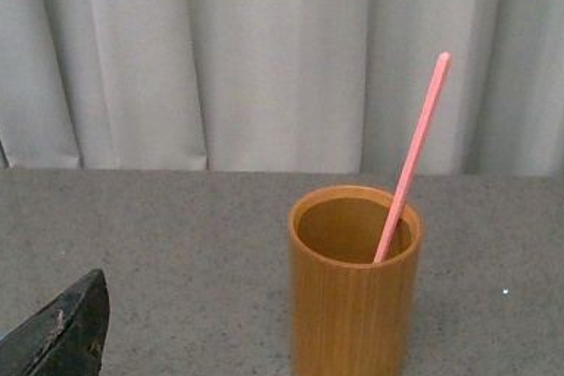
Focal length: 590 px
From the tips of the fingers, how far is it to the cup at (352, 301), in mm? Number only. 253
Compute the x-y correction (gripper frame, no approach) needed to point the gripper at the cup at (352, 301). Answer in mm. 29 right; 177 down
